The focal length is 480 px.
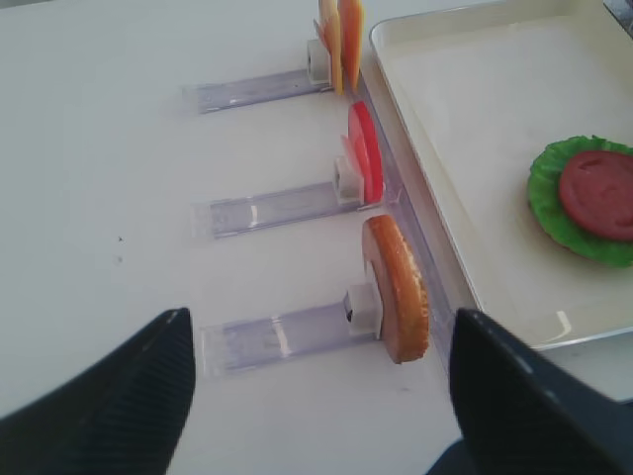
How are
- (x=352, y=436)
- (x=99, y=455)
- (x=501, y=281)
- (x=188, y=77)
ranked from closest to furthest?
(x=99, y=455) → (x=352, y=436) → (x=501, y=281) → (x=188, y=77)

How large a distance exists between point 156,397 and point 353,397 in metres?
0.258

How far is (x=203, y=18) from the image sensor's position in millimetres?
567

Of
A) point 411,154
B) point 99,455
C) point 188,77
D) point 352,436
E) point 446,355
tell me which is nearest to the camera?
point 99,455

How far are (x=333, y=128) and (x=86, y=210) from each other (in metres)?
0.235

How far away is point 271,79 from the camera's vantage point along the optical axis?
1.660 ft

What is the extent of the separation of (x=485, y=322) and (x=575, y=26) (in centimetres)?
52.7

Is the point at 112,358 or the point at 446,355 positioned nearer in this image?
the point at 112,358

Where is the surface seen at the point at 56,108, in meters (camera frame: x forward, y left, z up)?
(0.496, 0.265, 0.109)

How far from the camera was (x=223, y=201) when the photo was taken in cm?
42.5

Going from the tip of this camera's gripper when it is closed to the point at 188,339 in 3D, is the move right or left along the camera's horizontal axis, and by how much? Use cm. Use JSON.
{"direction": "left", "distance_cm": 3.2}

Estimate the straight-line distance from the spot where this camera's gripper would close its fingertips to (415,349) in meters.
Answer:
0.181

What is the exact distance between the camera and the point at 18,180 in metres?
0.448

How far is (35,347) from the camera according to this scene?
0.360 metres

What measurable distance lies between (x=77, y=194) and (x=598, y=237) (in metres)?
0.433

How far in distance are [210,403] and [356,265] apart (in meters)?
0.147

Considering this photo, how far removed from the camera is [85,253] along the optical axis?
0.402 metres

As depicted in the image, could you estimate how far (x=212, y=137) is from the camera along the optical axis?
1.534 feet

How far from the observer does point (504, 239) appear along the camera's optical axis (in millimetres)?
393

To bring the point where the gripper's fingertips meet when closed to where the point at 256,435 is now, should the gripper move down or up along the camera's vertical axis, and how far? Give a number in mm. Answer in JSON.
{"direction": "down", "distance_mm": 117}

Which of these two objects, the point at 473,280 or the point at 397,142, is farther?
the point at 397,142

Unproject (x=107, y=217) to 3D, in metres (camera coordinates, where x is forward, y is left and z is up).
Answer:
(0.421, 0.182, -0.001)

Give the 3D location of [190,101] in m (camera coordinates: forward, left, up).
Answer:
(0.495, 0.130, 0.116)

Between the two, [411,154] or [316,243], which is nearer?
[316,243]

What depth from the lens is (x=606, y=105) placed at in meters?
0.460

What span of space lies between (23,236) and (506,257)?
400 millimetres

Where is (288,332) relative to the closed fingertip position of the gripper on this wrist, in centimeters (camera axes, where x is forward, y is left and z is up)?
(23.7, 2.3, -5.8)
